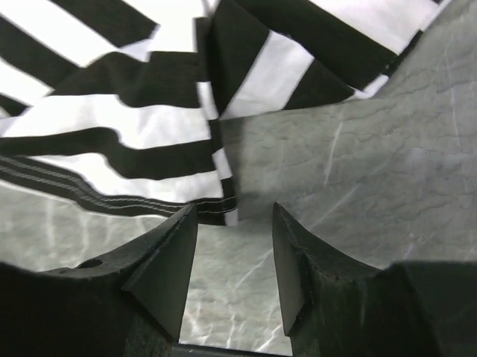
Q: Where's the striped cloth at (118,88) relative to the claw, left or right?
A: left
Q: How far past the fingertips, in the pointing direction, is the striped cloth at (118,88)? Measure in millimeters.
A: 30 mm
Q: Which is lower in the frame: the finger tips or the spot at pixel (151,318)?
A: the spot at pixel (151,318)
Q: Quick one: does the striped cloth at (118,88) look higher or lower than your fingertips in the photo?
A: higher
